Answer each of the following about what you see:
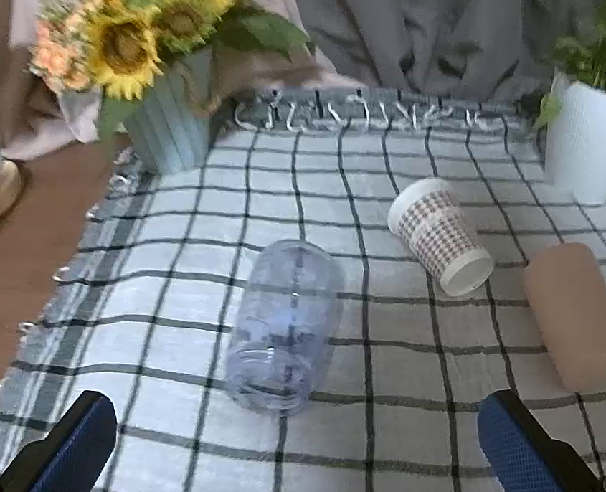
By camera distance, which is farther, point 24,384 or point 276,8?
point 276,8

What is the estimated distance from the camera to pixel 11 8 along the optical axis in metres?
0.546

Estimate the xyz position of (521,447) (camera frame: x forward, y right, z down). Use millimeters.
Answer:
(79, 47, 43)

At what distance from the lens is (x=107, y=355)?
0.340m

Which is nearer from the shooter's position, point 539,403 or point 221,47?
point 539,403

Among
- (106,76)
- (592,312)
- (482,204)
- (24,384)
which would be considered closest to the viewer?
(592,312)

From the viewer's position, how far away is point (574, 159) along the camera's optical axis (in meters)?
0.476

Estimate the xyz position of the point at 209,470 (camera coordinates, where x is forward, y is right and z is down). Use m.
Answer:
(0.265, -0.063, 0.150)

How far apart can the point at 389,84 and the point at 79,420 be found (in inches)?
25.29

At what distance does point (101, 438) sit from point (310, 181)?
463 mm

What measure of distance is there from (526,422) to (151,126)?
0.522 m

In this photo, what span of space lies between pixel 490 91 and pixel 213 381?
0.560 meters

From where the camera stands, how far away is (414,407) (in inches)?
11.70

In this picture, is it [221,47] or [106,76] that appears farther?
[221,47]

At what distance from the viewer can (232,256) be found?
428mm

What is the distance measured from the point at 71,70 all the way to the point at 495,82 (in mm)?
558

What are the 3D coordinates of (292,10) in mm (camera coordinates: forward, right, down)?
(608, -14, -362)

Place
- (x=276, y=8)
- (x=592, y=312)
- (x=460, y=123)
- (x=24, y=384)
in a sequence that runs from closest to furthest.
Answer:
(x=592, y=312), (x=24, y=384), (x=276, y=8), (x=460, y=123)

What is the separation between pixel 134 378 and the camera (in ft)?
1.058

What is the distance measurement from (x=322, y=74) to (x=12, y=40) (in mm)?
545

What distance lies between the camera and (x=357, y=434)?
0.283 m

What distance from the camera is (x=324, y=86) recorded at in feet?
2.146

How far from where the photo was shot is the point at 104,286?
0.402 m
